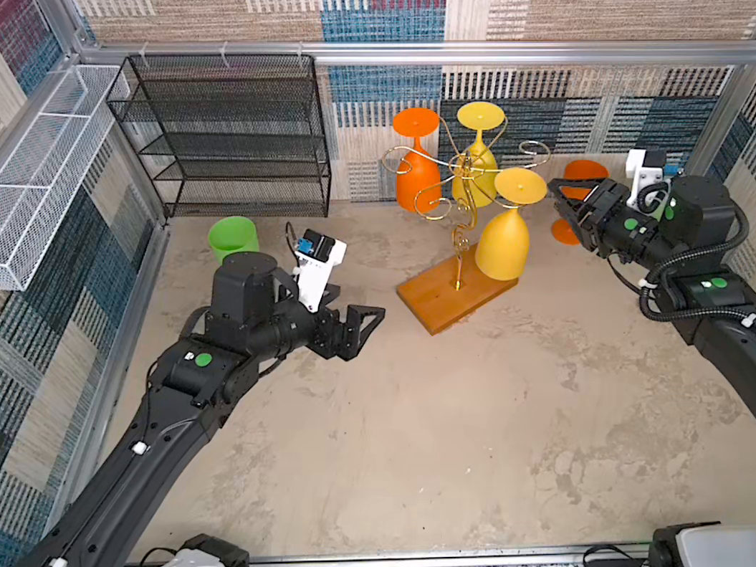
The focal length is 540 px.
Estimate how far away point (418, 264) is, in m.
1.132
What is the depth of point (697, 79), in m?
1.062
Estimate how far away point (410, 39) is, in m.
0.979
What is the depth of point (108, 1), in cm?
89.9
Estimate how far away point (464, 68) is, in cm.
103.7
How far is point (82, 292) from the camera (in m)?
0.969
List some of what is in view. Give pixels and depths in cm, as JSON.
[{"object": "black mesh shelf rack", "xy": [220, 135], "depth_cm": 113.0}]
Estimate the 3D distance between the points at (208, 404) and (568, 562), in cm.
60.2
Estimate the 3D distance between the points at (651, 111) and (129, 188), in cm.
110.5
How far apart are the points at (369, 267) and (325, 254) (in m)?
0.492
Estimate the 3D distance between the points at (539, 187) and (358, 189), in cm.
55.4
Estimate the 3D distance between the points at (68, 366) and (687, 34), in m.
1.233
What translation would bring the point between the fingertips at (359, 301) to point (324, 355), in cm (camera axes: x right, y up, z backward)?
-3.5, -5.7, 8.9
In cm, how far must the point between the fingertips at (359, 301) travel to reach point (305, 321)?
11.8
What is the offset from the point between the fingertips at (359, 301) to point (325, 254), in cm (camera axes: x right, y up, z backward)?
-3.2, 6.4, 10.3
